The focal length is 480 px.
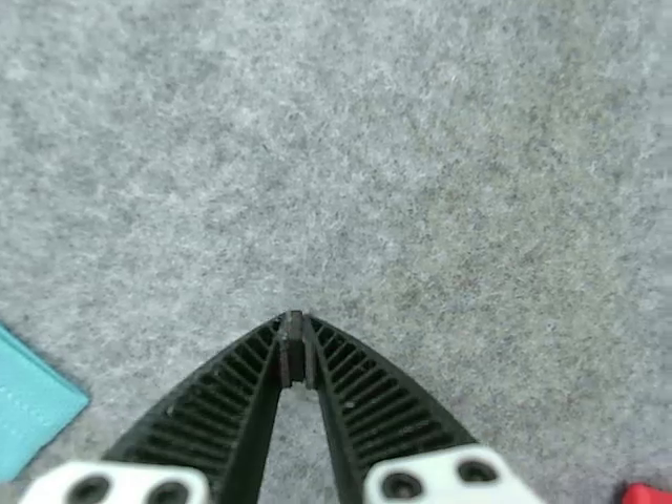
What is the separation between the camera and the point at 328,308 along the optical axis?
0.133 metres

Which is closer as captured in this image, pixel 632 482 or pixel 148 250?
pixel 148 250

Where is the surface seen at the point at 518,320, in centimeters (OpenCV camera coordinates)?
(5.7, 2.1, 14.2)

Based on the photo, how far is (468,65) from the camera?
130 millimetres

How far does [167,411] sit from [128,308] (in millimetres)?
46

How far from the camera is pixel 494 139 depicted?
0.439ft

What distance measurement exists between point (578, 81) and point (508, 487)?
11.3 centimetres

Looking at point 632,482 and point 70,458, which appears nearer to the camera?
point 70,458

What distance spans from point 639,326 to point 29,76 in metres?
0.184

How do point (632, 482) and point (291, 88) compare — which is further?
point (632, 482)

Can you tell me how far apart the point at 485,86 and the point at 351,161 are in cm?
4.2

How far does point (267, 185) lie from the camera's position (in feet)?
0.417

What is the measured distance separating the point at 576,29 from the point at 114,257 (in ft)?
0.459

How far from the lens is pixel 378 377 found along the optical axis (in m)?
0.102

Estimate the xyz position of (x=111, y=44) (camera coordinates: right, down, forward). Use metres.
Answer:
(-0.053, -0.050, 0.119)

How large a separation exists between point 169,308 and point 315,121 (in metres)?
0.063

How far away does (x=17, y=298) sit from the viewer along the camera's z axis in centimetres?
12.3

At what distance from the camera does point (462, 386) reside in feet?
0.465

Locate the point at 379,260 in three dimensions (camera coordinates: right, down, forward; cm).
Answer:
(1.5, 0.4, 13.4)

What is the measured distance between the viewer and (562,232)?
0.460ft

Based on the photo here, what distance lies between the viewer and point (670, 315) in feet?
0.487
